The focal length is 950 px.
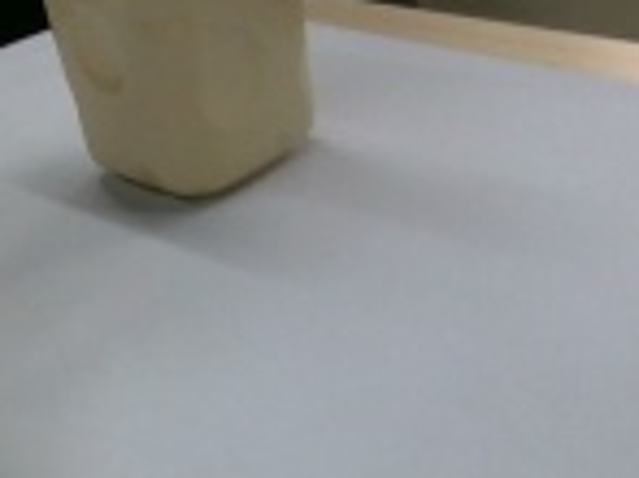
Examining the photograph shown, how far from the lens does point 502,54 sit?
0.500m

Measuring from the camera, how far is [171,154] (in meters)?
0.373

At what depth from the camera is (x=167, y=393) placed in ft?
0.916

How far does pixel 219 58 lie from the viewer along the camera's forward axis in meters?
0.363

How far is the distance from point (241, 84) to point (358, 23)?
0.865ft

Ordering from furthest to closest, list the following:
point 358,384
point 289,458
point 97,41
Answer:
1. point 97,41
2. point 358,384
3. point 289,458

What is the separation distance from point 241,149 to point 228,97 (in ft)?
0.075

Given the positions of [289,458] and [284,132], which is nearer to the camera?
[289,458]

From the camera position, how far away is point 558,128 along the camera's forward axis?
40.3cm

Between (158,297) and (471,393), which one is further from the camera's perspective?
(158,297)

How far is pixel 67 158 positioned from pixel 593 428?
0.287 m

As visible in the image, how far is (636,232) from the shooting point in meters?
0.325

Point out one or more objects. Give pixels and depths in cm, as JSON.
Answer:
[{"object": "cup", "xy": [184, 28], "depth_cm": 35.0}]

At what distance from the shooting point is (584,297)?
0.967 ft

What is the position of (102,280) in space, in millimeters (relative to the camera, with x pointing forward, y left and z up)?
(342, 78, -15)

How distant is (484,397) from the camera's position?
260 mm

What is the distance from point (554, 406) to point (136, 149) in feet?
0.670

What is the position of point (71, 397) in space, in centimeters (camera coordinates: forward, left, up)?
(28.4, 7.5, -4.8)
